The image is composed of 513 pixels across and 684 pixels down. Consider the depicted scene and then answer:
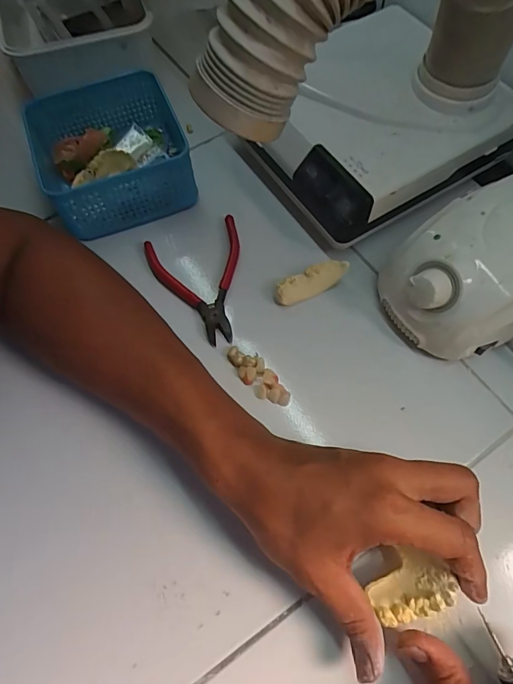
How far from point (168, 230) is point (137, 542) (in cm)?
27.2

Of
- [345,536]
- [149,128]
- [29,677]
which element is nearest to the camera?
[345,536]

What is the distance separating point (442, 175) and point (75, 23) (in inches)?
14.03

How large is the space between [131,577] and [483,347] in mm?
305

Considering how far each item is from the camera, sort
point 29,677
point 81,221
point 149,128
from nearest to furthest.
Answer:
point 29,677, point 81,221, point 149,128

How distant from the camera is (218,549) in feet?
0.926

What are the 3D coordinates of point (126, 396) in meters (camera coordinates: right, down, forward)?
(-0.090, 0.038, 0.284)

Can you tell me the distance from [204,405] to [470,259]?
0.211 m

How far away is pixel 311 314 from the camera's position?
0.386 metres

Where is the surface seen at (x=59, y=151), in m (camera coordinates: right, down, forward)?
(-0.186, -0.180, 0.385)

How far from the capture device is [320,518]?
0.752 ft

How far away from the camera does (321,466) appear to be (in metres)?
0.245

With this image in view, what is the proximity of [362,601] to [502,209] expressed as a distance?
0.903 feet

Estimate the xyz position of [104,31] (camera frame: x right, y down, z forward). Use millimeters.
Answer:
(-140, -285, 375)

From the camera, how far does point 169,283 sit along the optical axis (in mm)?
358

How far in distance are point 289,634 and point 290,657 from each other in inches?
0.47

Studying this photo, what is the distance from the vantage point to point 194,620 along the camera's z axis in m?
0.266

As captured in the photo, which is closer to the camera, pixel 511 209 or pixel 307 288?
pixel 511 209

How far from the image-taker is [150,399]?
271 mm

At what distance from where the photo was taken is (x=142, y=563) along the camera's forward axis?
0.280 metres

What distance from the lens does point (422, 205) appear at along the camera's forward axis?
37.0 centimetres

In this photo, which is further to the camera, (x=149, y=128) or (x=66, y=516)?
(x=149, y=128)

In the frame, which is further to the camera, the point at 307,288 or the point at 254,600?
the point at 307,288
